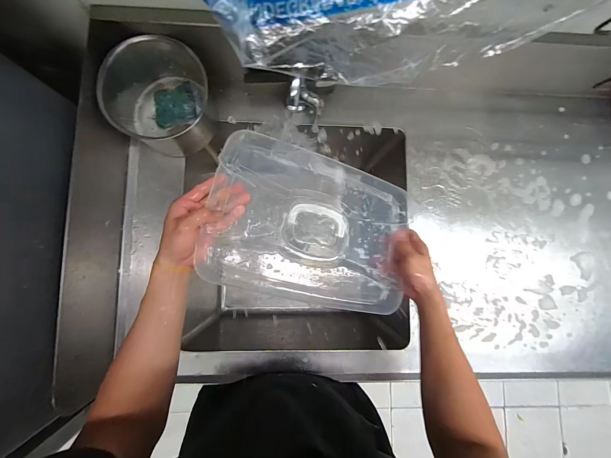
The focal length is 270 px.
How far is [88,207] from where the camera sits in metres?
0.476

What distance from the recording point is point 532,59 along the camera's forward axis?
0.612 m

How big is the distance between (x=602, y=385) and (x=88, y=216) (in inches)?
92.08

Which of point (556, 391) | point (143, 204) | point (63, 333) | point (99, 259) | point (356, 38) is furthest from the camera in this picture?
point (556, 391)

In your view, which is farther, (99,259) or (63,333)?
(99,259)

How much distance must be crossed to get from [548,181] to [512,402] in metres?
1.347

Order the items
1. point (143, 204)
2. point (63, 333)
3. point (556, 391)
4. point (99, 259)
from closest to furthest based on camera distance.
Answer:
point (63, 333) < point (99, 259) < point (143, 204) < point (556, 391)

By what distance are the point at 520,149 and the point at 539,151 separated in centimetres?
5.1

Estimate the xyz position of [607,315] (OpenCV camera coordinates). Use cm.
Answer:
(70.1, 20.2, 63.6)

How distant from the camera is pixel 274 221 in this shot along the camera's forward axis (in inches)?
19.44

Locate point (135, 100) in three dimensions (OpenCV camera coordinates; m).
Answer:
(-0.369, -0.279, 0.596)

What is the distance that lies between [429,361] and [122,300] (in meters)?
0.611

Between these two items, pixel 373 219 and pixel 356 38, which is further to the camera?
pixel 373 219

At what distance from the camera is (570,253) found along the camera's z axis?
2.128ft

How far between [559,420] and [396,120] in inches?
72.62

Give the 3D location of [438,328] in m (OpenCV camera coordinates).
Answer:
(0.235, 0.175, 0.482)

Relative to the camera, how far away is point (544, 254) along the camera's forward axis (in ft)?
2.110

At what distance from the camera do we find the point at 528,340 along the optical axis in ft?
2.048

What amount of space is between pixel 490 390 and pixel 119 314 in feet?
5.708

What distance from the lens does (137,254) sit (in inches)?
23.46

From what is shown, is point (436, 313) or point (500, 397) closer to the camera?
point (436, 313)

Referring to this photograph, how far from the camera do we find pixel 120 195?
0.574m

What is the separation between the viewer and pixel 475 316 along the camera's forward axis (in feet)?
2.046
